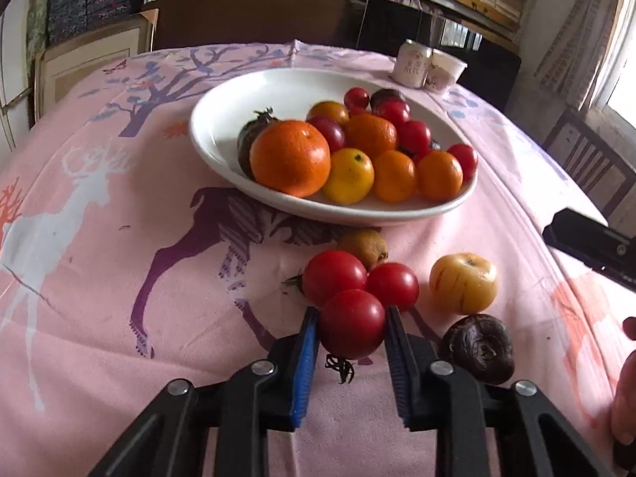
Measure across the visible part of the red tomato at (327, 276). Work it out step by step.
Actual size ≈ 3.1 cm
Edge pixels: (302, 287), (361, 263)
Size in pixels = √((361 − 302)² + (287 − 263)²) = 64 px
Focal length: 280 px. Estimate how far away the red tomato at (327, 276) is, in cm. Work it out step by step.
Distance = focal length × actual size ÷ size in pixels = 280 × 3.1 ÷ 64 = 13.6 cm
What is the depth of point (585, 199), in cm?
34.8
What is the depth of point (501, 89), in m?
1.252
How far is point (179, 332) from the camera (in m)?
0.117
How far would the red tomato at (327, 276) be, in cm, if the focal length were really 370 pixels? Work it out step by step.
Distance = focal length × actual size ÷ size in pixels = 370 × 3.1 ÷ 64 = 17.9 cm
